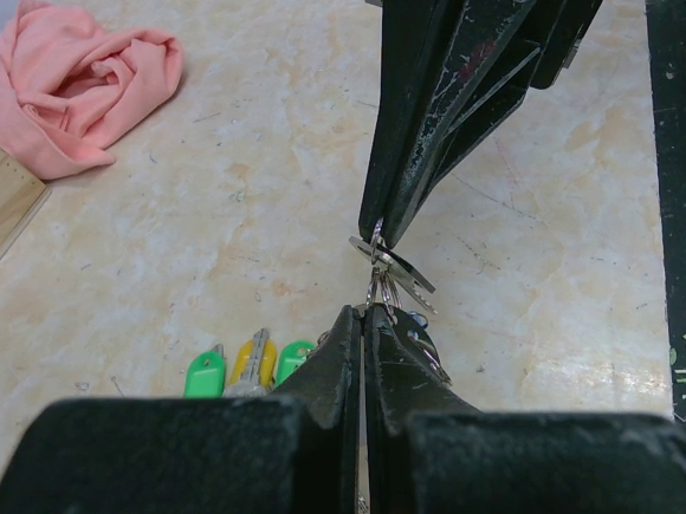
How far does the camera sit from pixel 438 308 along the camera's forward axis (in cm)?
25.1

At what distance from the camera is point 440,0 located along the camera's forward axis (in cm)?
11.3

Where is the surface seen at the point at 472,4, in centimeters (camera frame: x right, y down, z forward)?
(3.2, -6.2, 11.1)

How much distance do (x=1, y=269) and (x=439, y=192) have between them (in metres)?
0.324

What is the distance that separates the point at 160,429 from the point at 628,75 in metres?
0.371

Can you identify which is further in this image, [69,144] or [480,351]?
[69,144]

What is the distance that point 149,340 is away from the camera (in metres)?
0.284

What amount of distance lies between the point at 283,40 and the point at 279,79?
0.058 m

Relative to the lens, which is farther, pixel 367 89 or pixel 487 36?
pixel 367 89

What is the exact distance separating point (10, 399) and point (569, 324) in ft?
1.072

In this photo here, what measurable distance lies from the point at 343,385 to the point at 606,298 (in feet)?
0.652

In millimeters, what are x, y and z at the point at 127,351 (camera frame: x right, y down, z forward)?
(-131, 58, 285)

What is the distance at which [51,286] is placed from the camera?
0.329 m

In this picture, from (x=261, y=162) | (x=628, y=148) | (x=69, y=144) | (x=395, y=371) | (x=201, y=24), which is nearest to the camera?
(x=395, y=371)

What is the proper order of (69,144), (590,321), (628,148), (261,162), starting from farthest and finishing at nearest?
(69,144), (261,162), (628,148), (590,321)

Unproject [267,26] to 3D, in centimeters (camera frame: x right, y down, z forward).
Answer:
(-7.2, -22.2, 44.7)

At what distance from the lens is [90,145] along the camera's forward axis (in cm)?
38.9

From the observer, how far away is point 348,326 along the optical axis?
126 mm

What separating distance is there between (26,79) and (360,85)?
0.285 m

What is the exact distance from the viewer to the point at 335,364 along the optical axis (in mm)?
98

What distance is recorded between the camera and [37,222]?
14.52 inches

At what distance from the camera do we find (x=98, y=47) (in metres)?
0.406

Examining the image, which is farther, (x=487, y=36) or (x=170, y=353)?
(x=170, y=353)
